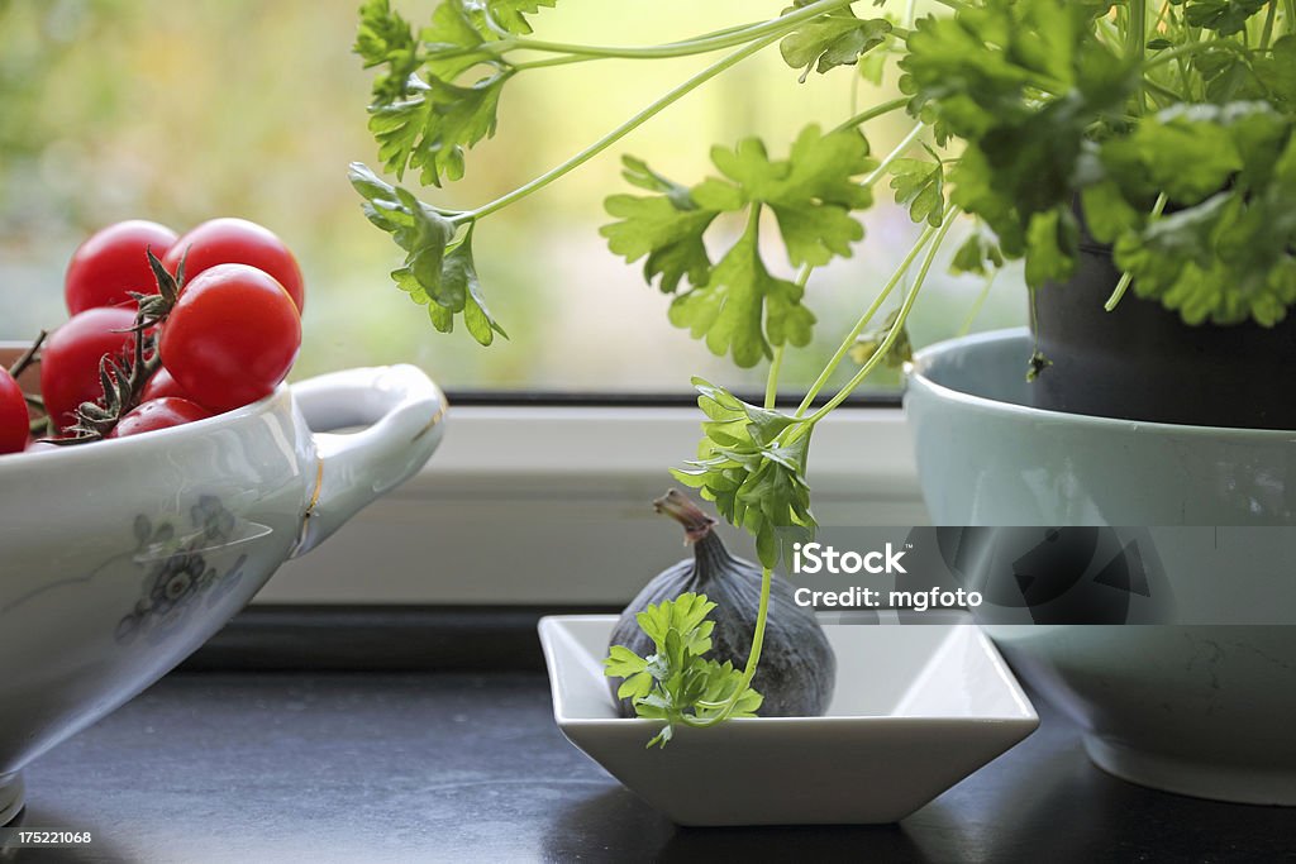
Between the white square dish and the parsley leaf at (x=741, y=271), the nearer to the camera turns out to be the parsley leaf.
Between the spot at pixel (x=884, y=448) and the parsley stem at (x=618, y=130), the nearer to the camera turns out to be the parsley stem at (x=618, y=130).
The image puts the red cherry tomato at (x=230, y=337) at a depth of five hundred eleven millimetres.
The parsley leaf at (x=741, y=271) lies at a distance from the white square dish at (x=819, y=759) of about one hundred thirty-five millimetres.
The spot at pixel (x=1139, y=720) appears at a camera distance of five hundred thirty-three millimetres.
Seen from the camera, the spot at pixel (x=1290, y=695) lies at a depth of five hundred eleven millimetres.
The depth of the spot at pixel (x=959, y=548) is five hundred forty-six millimetres.
